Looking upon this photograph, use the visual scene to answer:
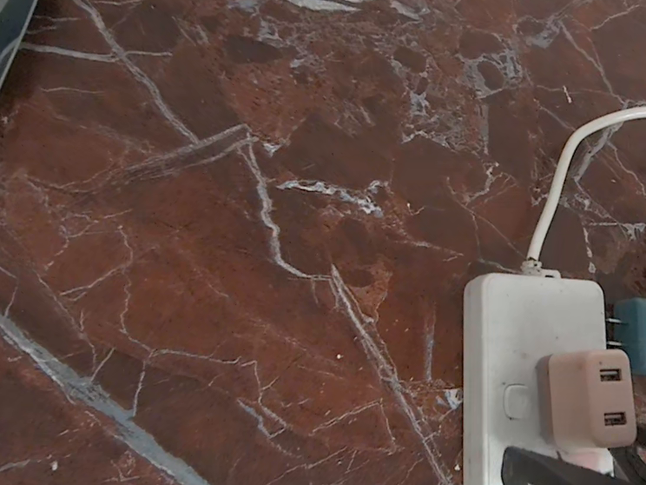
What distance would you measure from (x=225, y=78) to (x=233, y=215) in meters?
0.07

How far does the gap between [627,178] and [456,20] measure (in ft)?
0.51

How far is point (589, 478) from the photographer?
0.646ft

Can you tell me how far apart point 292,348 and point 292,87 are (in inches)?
5.06

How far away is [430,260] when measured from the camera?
32.6 centimetres

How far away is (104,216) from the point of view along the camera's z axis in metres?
0.30

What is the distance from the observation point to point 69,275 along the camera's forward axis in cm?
29.2

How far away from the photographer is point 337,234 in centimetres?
31.8

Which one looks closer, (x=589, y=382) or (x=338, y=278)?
(x=589, y=382)

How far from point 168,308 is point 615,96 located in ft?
1.02

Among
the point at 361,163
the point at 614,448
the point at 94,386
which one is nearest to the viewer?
the point at 614,448

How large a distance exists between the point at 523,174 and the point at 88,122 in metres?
0.23

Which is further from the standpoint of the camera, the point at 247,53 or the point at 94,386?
the point at 247,53

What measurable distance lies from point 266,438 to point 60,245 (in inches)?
4.70

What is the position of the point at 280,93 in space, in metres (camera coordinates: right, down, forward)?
(-0.020, -0.075, 0.327)

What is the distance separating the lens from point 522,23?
37.1 centimetres

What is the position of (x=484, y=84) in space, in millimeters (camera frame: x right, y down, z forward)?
(101, -94, 355)

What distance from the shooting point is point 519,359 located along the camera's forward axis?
0.958 ft

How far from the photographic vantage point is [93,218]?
0.30m

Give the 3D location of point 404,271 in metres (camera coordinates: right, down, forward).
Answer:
(0.045, 0.015, 0.321)

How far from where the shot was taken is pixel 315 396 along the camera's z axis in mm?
301

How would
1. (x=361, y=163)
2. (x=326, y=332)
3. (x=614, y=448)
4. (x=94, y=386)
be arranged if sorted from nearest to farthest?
1. (x=614, y=448)
2. (x=94, y=386)
3. (x=326, y=332)
4. (x=361, y=163)

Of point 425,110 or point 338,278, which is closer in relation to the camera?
point 338,278
